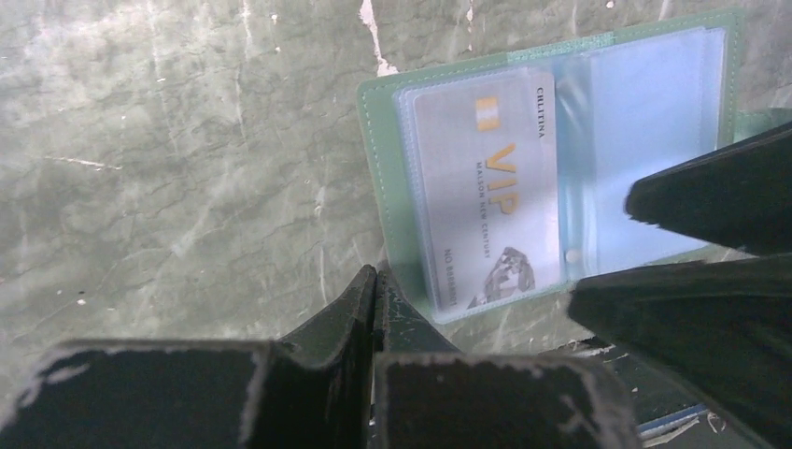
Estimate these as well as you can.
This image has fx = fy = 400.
- the pale grey VIP card long side (inches): 3.5
- estimated depth of the pale grey VIP card (inches): 5.6
